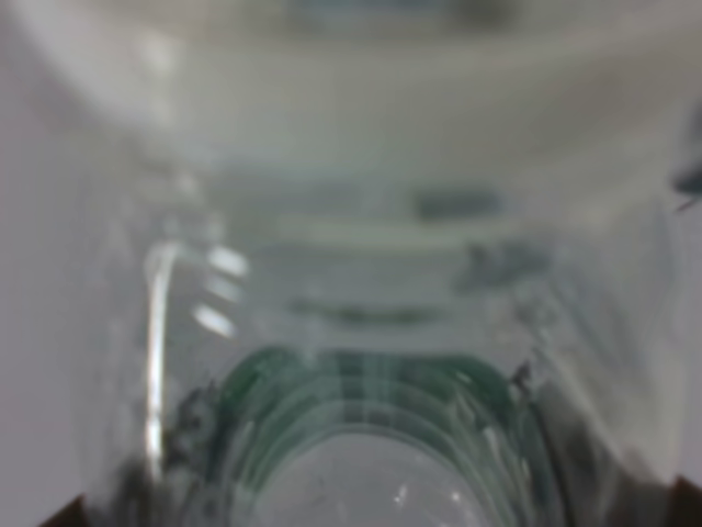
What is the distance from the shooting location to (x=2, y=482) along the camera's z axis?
202 millimetres

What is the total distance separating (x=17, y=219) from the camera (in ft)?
0.74

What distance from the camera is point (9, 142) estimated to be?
0.23 m

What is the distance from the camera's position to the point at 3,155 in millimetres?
230
